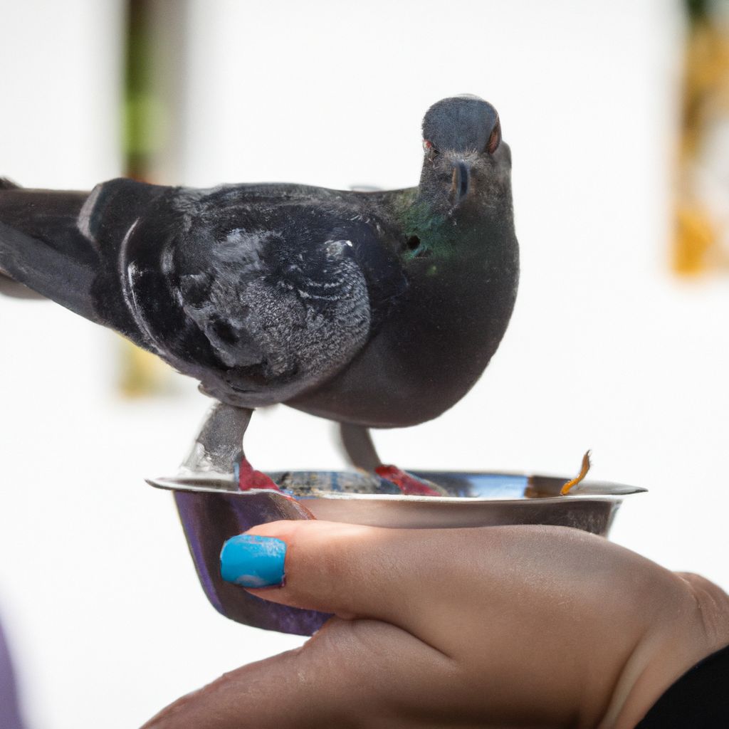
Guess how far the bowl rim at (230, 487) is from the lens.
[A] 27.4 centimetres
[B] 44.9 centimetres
[B]
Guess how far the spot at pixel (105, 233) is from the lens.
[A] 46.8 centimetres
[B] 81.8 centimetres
[A]
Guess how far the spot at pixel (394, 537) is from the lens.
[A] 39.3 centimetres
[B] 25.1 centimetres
[A]
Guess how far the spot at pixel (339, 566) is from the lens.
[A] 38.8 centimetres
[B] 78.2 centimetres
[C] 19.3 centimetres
[A]
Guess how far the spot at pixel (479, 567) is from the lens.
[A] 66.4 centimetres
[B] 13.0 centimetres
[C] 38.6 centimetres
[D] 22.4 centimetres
[C]
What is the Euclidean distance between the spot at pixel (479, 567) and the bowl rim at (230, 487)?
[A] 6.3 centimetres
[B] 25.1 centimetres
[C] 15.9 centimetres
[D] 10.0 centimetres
[D]
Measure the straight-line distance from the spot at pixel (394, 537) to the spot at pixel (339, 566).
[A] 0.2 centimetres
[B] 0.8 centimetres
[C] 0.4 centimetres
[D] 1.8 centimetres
[D]
